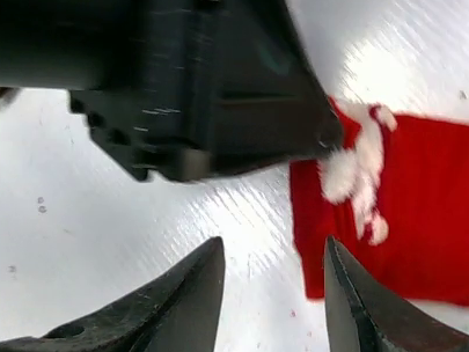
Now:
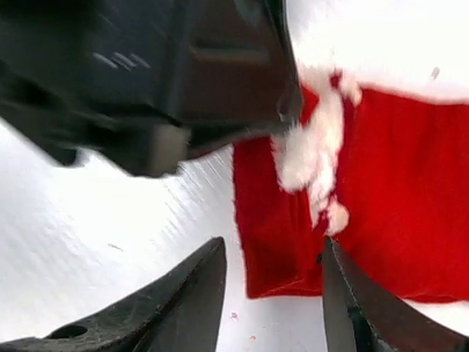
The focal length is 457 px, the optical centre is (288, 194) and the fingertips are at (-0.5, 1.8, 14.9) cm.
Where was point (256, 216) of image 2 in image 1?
[308, 226]
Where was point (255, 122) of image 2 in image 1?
[295, 149]
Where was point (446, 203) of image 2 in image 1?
out of view
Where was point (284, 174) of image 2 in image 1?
[328, 189]
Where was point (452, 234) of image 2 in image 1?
out of view
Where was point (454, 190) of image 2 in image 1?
out of view
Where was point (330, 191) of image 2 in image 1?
[372, 206]
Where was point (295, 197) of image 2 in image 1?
[341, 210]
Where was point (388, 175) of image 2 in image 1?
[422, 189]
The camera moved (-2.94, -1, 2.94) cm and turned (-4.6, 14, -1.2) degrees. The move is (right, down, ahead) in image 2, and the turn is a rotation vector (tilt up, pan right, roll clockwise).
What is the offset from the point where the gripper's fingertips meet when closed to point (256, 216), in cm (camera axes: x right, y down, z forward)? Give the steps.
Same point in image 1: (308, 226)
Lens distortion: small
Corrected for the turn = (308, 226) rotated by (4.6, -14, 1.2) degrees = (195, 189)
Disparity in x = 195 − 256 = -61 px
Pixels from centre = 195 − 288 = -93 px
Depth = (focal length × move right − pixels from centre × move ahead) / disparity = (457 × (-2.94) − (-93) × 2.94) / (-61) = (-1343.58 − (-273.42)) / (-61) = -1070.16 / (-61) = 17.5 cm
Right of the camera = (x − centre x) × depth / focal length = (256 − 288) × 17.5 / 457 = -1.2 cm
Down from the camera = (y − centre y) × depth / focal length = (216 − 194) × 17.5 / 457 = 0.8 cm
Offset = (right, down, depth) − fingertips = (-1.2, 0.8, 17.5) − (-0.5, 1.8, 14.9) = (-0.7, -1.0, 2.6) cm
Between the fingers? no
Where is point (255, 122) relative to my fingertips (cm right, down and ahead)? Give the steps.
Same point in image 1: (295, 149)
Lens distortion: small
Corrected for the turn = (295, 149) rotated by (4.6, -14, 1.2) degrees = (182, 109)
Disparity in x = 182 − 255 = -73 px
Pixels from centre = 182 − 288 = -106 px
Depth = (focal length × move right − pixels from centre × move ahead) / disparity = (457 × (-2.94) − (-106) × 2.94) / (-73) = (-1343.58 − (-311.64)) / (-73) = -1031.94 / (-73) = 14.1 cm
Right of the camera = (x − centre x) × depth / focal length = (255 − 288) × 14.1 / 457 = -1.0 cm
Down from the camera = (y − centre y) × depth / focal length = (122 − 194) × 14.1 / 457 = -2.2 cm
Offset = (right, down, depth) − fingertips = (-1.0, -2.2, 14.1) − (-0.5, 1.8, 14.9) = (-0.5, -4.0, -0.8) cm
Between the fingers? no
